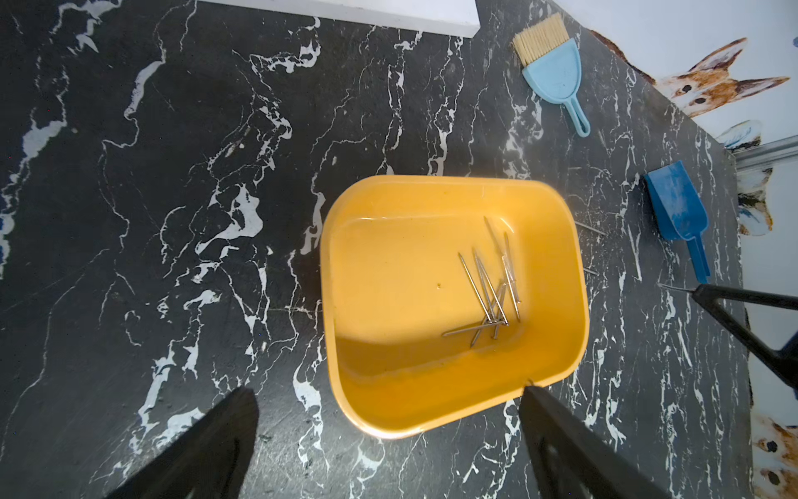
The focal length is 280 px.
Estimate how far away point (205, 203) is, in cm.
20.6
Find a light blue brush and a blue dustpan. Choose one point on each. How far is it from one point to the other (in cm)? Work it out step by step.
Light blue brush: at (544, 45), depth ≈ 36.8 cm
Blue dustpan: at (552, 75), depth ≈ 37.0 cm
Offset in the image plane ≈ 3.7 cm
Depth offset = 37.0 − 36.8 = 0.2 cm
Straight-line distance = √(offset in the image plane² + depth offset²) = √(3.7² + 0.2²) = 3.7 cm
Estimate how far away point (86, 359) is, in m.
0.17
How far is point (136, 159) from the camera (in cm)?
19.3
